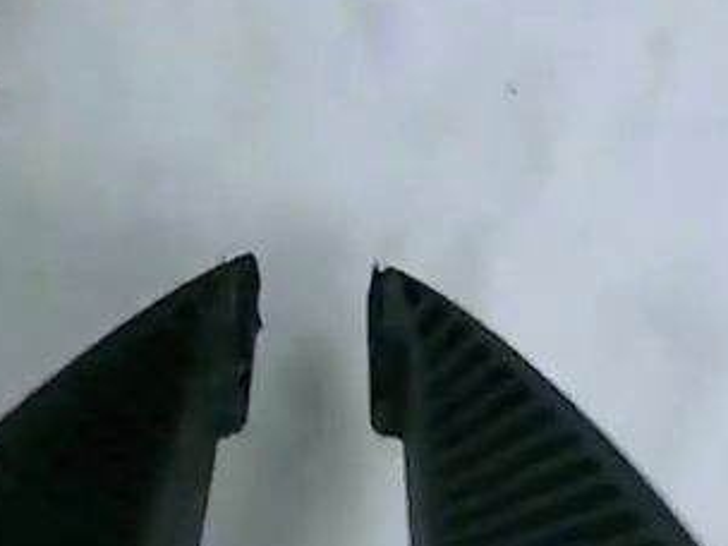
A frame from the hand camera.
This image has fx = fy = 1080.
depth of the spot at (353, 1) (m) = 0.168
measured depth of the spot at (305, 209) (m) = 0.168
lens-to-spot at (482, 113) distance (m) = 0.166
